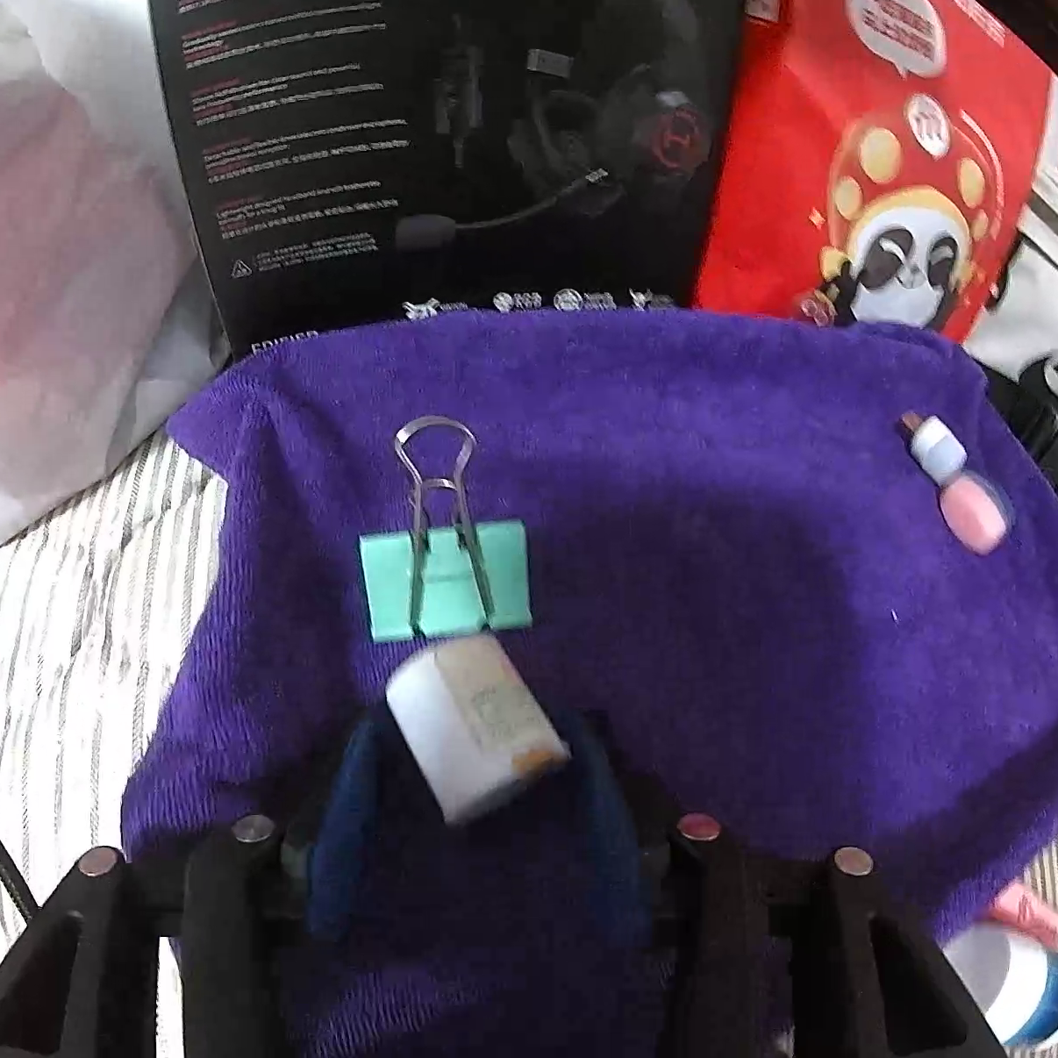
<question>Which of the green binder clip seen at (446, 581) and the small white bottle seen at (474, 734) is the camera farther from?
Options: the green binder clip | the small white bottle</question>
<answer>the green binder clip</answer>
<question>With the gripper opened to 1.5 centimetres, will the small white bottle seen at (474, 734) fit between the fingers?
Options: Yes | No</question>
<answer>No</answer>
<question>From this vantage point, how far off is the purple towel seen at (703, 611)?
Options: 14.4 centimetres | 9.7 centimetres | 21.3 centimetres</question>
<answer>14.4 centimetres</answer>
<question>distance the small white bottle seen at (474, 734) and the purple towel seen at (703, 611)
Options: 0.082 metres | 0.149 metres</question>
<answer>0.082 metres</answer>
